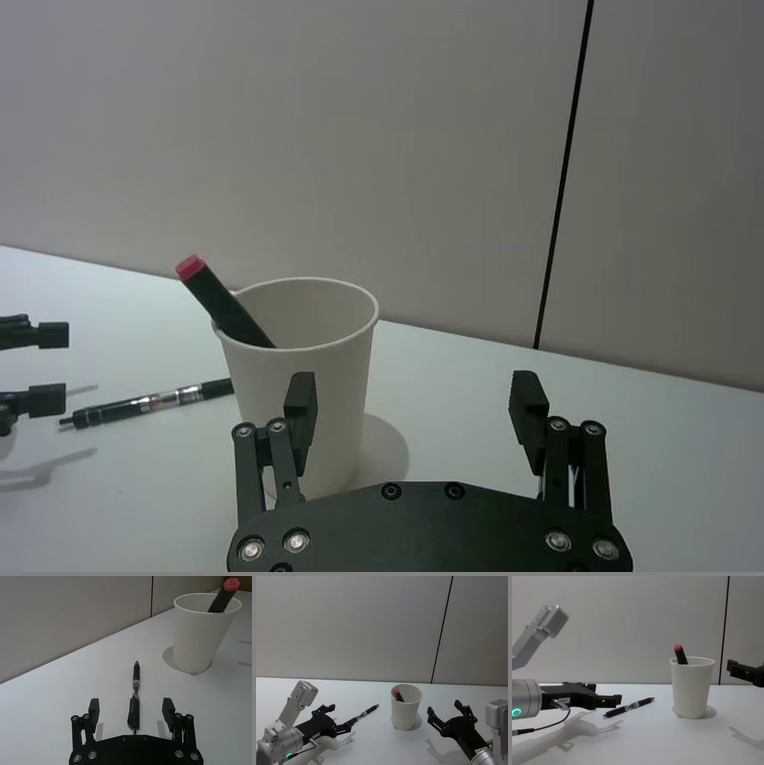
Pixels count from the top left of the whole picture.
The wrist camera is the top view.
[request] What is the depth value of the cup at (305, 359) in cm?
[reply] 21.8cm, roughly.
[request] Distance between the spot at (81, 450) and the cup at (305, 359) please
(Unit: cm)
[reply] I'd say 20.2cm.
[request] Which has the larger distance to the camera, the spot at (486, 414) or the spot at (406, 525)?
[reply] the spot at (486, 414)
